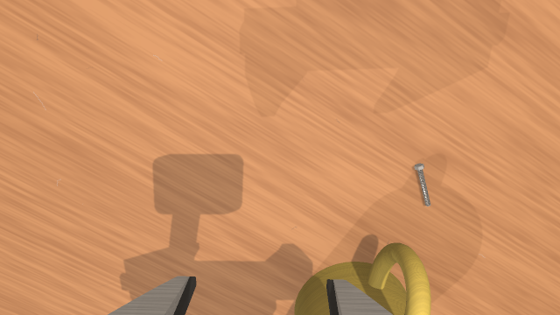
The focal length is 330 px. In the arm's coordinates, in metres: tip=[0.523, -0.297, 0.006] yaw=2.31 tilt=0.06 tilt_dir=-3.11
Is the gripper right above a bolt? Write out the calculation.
Bolt: pixel (423, 183)
Going straight down, the gripper lands at: (267, 199)
Error right in the picture ≈ 0.089 m
Error up in the picture ≈ 0.011 m
Picture right, in the arm's axes = (cos(yaw), sin(yaw)) = (cos(2.31), sin(2.31)) = (-0.674, 0.739)
Picture up, in the arm's axes = (-sin(yaw), cos(yaw)) = (-0.739, -0.674)
Move = error right × picture right + error up × picture up = 0.089 × (-0.674, 0.739) + 0.011 × (-0.739, -0.674) = (-0.068, 0.058) m
Target = tip + move = (0.523, -0.297) + (-0.068, 0.058) = (0.455, -0.239) m
Distance to move = √((-0.068)² + 0.058²) = 0.089 m
Lined up (within 0.02 m)? 0.089 ≥ 0.02, so no
